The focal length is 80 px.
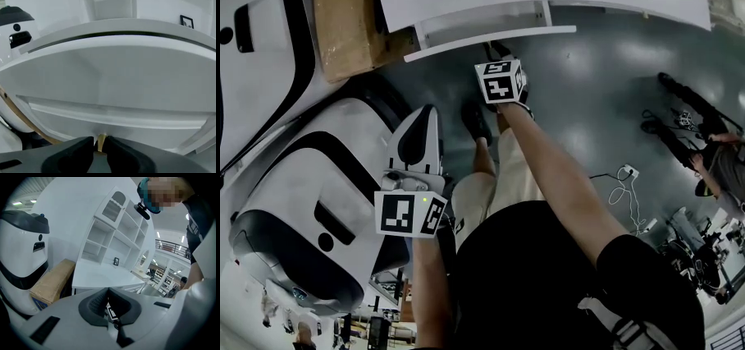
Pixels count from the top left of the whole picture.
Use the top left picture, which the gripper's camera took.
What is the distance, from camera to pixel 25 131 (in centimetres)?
41.2

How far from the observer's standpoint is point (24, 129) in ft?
1.31

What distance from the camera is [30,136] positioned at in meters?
0.46

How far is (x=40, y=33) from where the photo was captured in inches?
21.19
